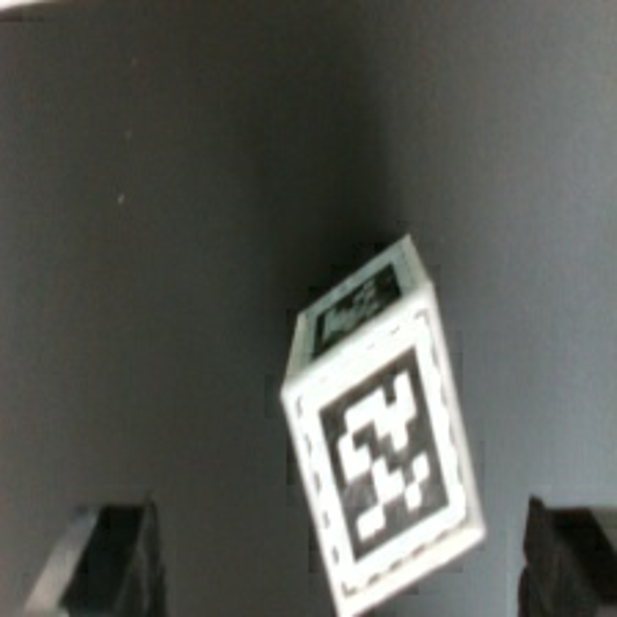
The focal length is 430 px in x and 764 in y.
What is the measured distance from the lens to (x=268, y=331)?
0.114 meters

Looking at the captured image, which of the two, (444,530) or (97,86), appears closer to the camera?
(444,530)

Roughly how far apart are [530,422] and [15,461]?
141 mm

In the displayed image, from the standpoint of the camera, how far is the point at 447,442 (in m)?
0.083

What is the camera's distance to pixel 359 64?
0.104 metres

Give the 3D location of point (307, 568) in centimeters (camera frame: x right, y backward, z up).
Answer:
(-0.2, -12.2, -4.2)

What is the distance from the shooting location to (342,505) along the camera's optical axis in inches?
3.39

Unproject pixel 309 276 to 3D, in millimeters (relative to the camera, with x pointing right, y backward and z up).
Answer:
(-1, -111, 4)

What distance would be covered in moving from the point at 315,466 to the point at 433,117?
5.5 centimetres

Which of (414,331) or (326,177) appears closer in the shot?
(414,331)

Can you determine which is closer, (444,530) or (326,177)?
(444,530)

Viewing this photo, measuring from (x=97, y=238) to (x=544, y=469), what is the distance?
121 mm

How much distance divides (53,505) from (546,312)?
5.37 inches

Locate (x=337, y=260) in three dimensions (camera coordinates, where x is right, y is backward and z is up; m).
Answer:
(0.006, -0.110, 0.006)

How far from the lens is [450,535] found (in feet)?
0.278

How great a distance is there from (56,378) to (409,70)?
10.3 cm

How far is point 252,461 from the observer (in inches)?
4.67

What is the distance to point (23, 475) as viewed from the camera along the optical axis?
0.406 ft

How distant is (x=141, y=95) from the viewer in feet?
0.354

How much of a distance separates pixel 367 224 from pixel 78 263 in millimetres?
76

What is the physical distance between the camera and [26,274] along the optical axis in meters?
0.116
